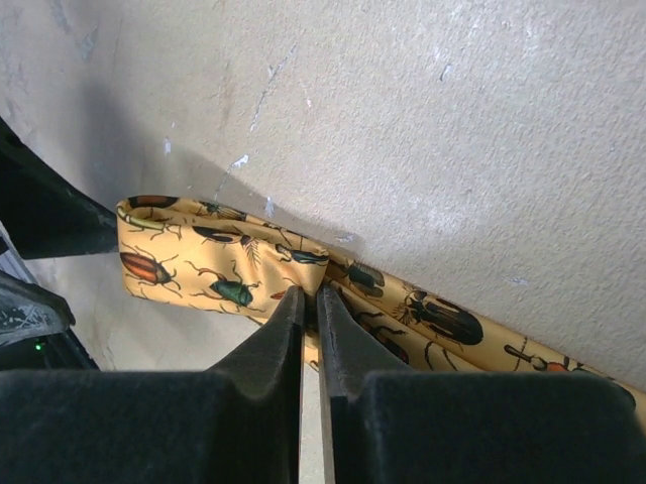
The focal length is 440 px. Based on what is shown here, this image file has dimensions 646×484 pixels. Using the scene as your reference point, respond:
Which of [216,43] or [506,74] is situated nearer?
[506,74]

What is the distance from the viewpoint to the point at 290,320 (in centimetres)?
10.8

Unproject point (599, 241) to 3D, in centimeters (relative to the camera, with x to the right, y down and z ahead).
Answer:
(6.0, 0.0, 9.6)

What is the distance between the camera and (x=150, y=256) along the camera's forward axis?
16.3 centimetres

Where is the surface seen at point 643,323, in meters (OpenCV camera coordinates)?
(0.069, 0.017, 0.094)

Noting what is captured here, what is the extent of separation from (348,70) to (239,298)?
0.084 m

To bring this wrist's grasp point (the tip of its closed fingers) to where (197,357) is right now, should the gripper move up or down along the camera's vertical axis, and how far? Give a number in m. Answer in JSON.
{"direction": "down", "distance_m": 0.044}

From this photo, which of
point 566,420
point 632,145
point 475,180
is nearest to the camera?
point 566,420

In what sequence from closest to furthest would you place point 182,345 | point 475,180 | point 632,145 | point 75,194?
point 632,145 < point 475,180 < point 75,194 < point 182,345

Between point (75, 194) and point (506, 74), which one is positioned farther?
point (75, 194)

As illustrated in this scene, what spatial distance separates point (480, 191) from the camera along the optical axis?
0.111m

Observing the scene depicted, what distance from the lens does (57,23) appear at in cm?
25.0

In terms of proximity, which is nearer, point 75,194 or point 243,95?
point 243,95

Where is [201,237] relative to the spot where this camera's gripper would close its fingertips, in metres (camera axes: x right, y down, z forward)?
(-0.039, -0.019, 0.004)

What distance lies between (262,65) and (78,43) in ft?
0.498

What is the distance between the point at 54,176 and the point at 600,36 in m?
0.228

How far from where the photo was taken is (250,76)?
15.5 centimetres

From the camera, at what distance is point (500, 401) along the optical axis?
3.3 centimetres

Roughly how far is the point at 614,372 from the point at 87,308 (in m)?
0.346

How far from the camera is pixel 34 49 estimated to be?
28.1cm

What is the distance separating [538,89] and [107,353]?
13.34 inches

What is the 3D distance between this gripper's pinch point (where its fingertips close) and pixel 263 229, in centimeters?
3.0

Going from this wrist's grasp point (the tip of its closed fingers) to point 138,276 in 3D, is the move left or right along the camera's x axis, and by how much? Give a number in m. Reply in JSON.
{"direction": "left", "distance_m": 0.068}

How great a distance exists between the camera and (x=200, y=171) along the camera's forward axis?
0.622 feet

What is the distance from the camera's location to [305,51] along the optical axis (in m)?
0.137

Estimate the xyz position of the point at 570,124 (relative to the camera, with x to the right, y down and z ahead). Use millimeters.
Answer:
(53, -25, 95)

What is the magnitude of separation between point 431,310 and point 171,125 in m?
0.142
